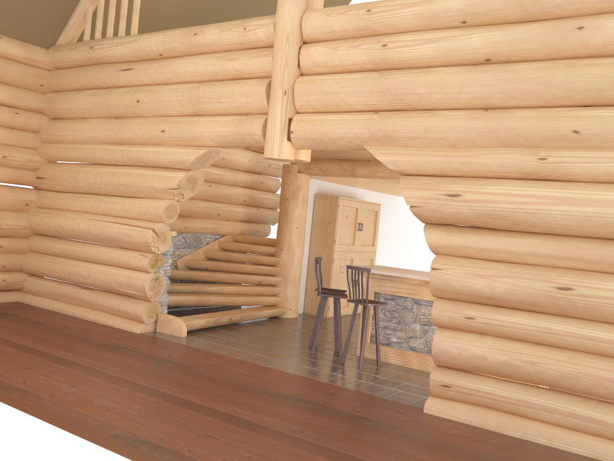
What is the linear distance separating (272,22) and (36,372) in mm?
5003

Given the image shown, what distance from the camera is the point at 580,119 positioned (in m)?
5.65

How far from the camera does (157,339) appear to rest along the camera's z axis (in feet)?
28.1

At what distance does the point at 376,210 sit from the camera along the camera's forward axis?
43.7 ft

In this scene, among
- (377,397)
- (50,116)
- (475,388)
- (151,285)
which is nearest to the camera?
(475,388)

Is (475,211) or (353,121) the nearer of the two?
(475,211)

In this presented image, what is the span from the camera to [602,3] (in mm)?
5673

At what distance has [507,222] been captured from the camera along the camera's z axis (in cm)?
601

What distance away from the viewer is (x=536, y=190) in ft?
19.1

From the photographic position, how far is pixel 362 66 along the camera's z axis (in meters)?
7.15

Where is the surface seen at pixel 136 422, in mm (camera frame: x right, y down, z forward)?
(-1460, 1635, 5231)

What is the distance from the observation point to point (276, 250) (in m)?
11.7

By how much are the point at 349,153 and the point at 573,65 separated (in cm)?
467

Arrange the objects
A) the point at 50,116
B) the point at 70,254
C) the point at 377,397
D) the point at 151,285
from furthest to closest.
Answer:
the point at 50,116
the point at 70,254
the point at 151,285
the point at 377,397

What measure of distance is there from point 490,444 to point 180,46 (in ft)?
21.8

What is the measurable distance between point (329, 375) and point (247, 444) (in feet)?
8.60

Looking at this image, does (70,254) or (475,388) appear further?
(70,254)

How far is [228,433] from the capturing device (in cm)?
518

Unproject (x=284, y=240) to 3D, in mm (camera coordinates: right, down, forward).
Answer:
(-436, 188, 11568)

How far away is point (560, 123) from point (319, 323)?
4281 mm

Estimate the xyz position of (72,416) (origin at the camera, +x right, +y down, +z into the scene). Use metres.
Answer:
(-1.99, 1.58, 5.22)

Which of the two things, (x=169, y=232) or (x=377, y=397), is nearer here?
(x=377, y=397)

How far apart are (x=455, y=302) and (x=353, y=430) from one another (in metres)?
1.73
